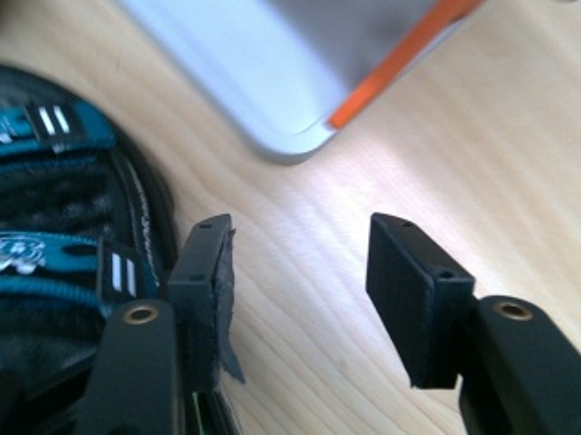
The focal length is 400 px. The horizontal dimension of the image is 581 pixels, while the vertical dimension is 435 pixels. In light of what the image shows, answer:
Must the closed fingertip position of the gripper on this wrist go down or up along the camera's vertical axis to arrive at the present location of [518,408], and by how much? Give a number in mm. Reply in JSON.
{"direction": "down", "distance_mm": 17}

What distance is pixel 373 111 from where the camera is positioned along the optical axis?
20.9 centimetres

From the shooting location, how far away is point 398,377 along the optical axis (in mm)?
177

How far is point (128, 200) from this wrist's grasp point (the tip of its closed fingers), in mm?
74

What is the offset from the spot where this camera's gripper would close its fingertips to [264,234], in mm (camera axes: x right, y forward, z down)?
(-14, 63, -1)

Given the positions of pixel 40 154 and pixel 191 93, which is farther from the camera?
pixel 191 93

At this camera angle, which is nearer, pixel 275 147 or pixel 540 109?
pixel 275 147

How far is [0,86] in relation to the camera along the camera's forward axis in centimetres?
13.8

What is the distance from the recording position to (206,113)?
18.3 cm

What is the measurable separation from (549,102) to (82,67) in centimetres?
26.0

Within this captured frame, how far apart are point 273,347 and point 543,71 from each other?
235 millimetres

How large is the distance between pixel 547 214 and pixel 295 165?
145mm

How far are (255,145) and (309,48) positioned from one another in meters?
0.06

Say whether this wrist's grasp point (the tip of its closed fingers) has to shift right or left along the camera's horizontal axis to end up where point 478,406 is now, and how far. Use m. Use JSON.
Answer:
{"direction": "right", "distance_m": 0.030}

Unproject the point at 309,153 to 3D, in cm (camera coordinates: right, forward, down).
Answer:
(0.8, 18.2, -3.0)

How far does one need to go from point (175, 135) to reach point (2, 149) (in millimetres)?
68

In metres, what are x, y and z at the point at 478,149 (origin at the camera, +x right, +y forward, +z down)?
(0.103, 0.222, -0.037)

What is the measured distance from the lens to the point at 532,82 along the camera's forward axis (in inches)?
9.71

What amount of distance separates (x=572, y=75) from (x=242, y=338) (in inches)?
10.23

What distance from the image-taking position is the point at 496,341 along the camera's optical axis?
0.06 meters

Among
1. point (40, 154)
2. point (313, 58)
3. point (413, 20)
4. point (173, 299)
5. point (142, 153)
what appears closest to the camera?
point (173, 299)

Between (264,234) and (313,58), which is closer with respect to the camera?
(264,234)

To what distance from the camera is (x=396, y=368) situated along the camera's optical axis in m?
0.18

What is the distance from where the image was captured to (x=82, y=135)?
0.467ft

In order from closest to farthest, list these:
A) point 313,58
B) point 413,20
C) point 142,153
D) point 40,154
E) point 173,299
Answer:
point 173,299 < point 40,154 < point 142,153 < point 313,58 < point 413,20

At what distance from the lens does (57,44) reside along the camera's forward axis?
0.561ft

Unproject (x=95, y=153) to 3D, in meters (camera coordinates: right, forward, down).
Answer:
(-0.074, 0.144, -0.024)
